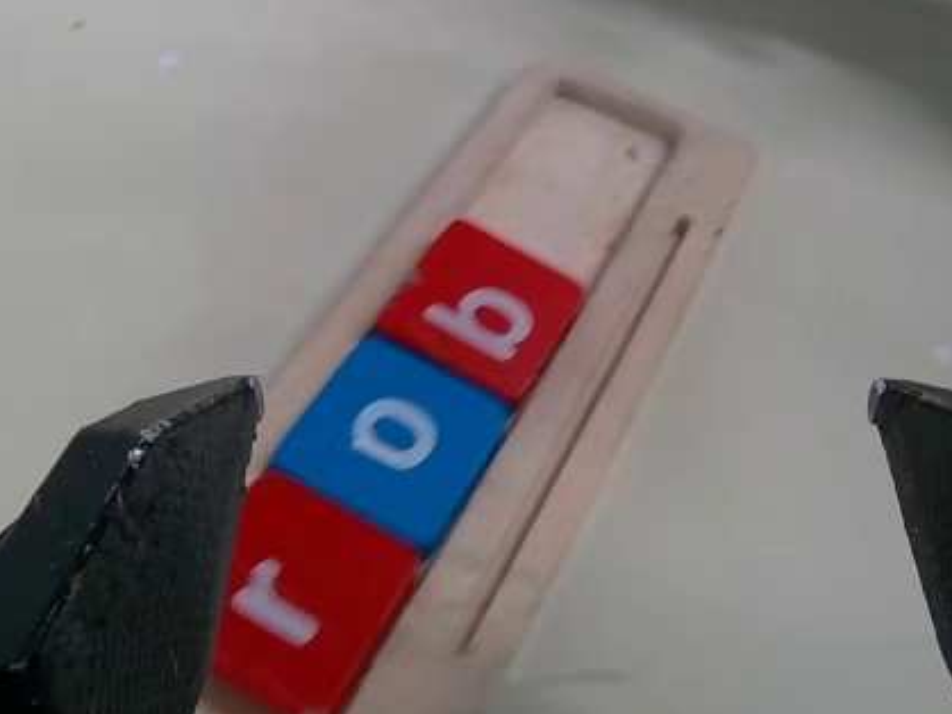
What does the block at (398, 437) measure across in inches?
Answer:
1.2 inches
Which is the more faraway one, the block at (398, 437) or the wooden tray at (614, 187)?
Answer:
The wooden tray
What is the Euclidean distance between the wooden tray at (614, 187) and the block at (398, 437) in inches?
Answer:
3.0 inches
